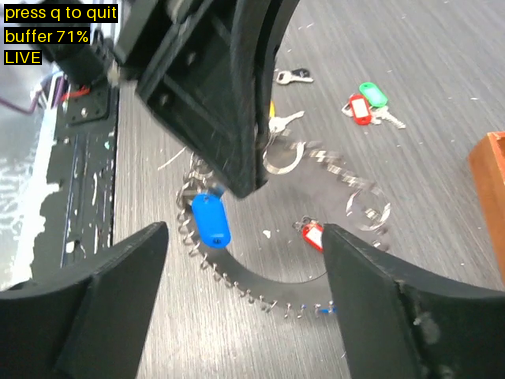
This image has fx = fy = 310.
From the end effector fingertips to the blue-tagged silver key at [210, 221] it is 59 millimetres.
